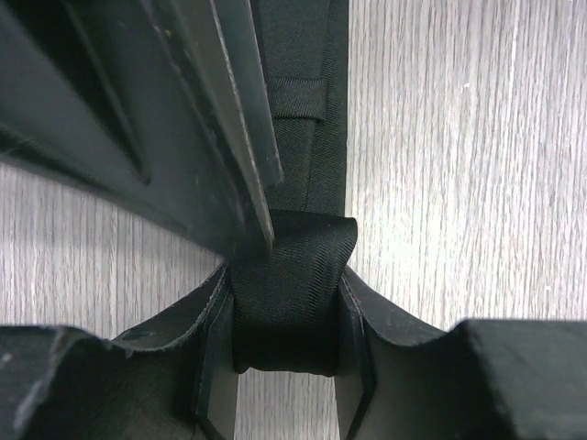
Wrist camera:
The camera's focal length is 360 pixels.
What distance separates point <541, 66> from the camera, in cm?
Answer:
14.8 centimetres
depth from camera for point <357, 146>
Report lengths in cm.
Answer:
15.1 centimetres
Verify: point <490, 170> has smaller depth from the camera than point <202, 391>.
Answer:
nope
